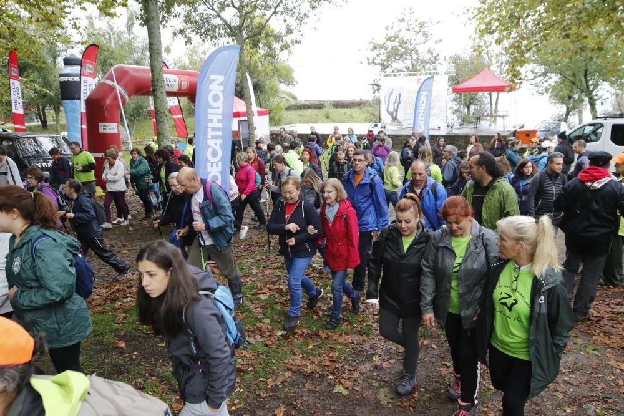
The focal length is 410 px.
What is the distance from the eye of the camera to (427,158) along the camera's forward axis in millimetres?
6977

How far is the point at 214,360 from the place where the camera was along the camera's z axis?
2244mm

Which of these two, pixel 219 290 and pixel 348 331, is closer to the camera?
pixel 219 290

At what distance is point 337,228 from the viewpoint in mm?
4629

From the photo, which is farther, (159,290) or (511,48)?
(511,48)

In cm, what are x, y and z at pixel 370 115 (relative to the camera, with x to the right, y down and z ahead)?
(699, -1094, 4816)

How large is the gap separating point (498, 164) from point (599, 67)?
24990 mm

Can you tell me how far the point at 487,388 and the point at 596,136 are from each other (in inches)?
544

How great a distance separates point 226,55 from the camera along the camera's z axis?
6598 millimetres

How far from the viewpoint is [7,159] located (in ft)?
26.3

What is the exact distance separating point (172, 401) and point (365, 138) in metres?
17.2

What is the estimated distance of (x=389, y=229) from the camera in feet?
11.8

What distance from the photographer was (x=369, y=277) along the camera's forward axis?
12.9 ft

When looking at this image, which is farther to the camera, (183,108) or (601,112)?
(183,108)

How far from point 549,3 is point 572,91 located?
19583mm

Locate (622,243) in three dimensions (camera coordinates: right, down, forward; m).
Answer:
(4.25, 0.49, 5.56)

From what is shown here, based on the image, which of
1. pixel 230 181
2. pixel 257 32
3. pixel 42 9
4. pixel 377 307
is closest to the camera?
pixel 377 307

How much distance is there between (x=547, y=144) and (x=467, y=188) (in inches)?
298

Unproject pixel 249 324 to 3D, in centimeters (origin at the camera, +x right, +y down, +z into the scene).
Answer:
(-81, 149, 523)

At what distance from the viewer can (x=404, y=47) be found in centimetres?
4294

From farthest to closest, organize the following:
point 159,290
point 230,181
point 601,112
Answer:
1. point 601,112
2. point 230,181
3. point 159,290

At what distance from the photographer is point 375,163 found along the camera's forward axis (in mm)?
9039

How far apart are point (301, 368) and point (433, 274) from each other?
75.2 inches
